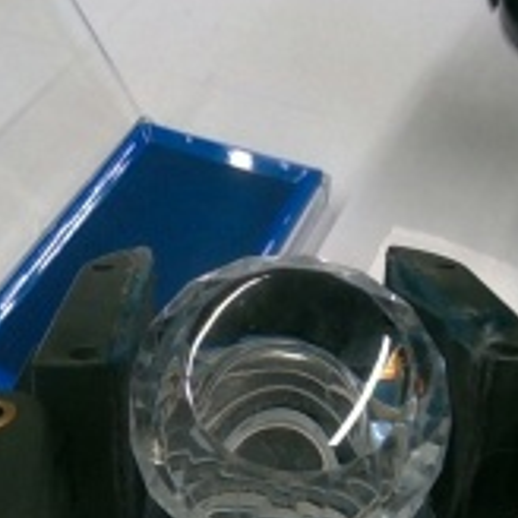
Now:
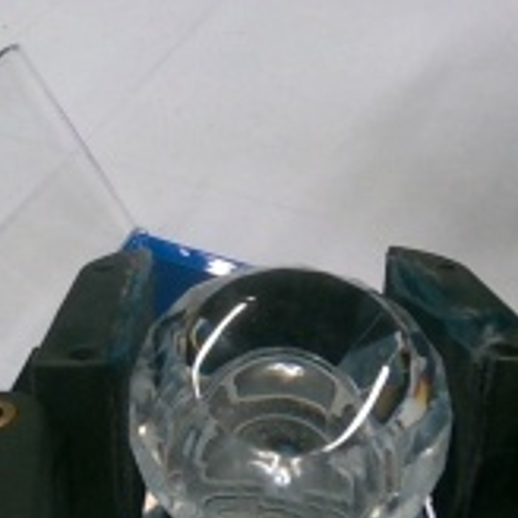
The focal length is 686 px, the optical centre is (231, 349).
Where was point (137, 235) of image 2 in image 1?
[142, 124]
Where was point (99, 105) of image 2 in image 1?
[108, 7]
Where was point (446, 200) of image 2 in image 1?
[448, 98]
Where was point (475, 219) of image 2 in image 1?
[475, 116]
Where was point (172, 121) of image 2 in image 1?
[179, 22]
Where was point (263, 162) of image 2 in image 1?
[269, 61]
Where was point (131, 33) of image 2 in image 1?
out of view
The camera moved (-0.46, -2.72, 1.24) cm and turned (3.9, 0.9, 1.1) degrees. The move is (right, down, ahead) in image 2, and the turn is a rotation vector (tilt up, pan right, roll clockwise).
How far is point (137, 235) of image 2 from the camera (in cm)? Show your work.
Match in image 1: (142, 124)
Lens distortion: small
Corrected for the turn = (142, 124) rotated by (-3.9, -0.9, -1.1) degrees = (129, 176)
Disparity in y = 176 - 235 = -59 px
Pixels from centre = 176 - 349 = -173 px
Depth = (focal length × move down - pixels from centre × move ahead) / disparity = (686 × (-2.72) - (-173) × 1.24) / (-59) = (-1865.92 - (-214.52)) / (-59) = -1651.4 / (-59) = 28.0 cm
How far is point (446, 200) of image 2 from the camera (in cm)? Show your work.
Match in image 1: (448, 98)
Lens distortion: small
Corrected for the turn = (448, 98) rotated by (-3.9, -0.9, -1.1) degrees = (427, 147)
Disparity in y = 147 - 200 = -53 px
Pixels from centre = 147 - 349 = -202 px
Depth = (focal length × move down - pixels from centre × move ahead) / disparity = (686 × (-2.72) - (-202) × 1.24) / (-53) = (-1865.92 - (-250.48)) / (-53) = -1615.44 / (-53) = 30.5 cm
